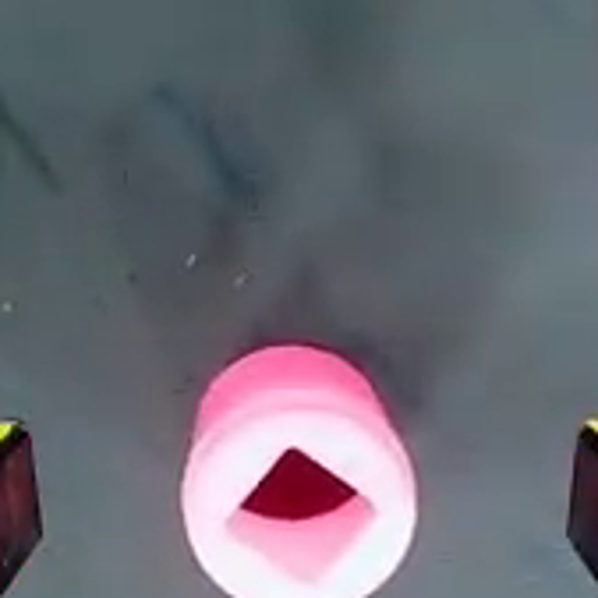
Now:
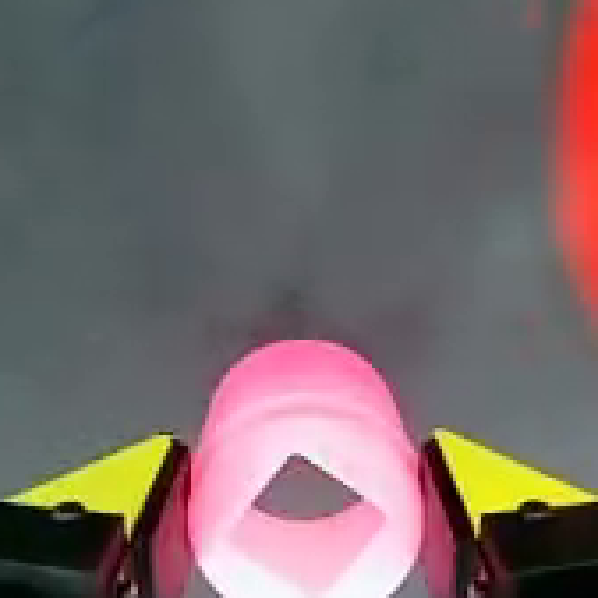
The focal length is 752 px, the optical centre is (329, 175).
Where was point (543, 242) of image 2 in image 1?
out of view
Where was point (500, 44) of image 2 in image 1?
out of view
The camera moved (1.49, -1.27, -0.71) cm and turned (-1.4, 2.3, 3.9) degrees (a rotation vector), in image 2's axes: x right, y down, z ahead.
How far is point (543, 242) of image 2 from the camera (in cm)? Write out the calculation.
Match in image 1: out of view, so can't triangulate
Depth by eye ≈ 17.3 cm
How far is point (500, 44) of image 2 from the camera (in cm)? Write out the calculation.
Match in image 1: out of view, so can't triangulate
Depth by eye ≈ 17.7 cm
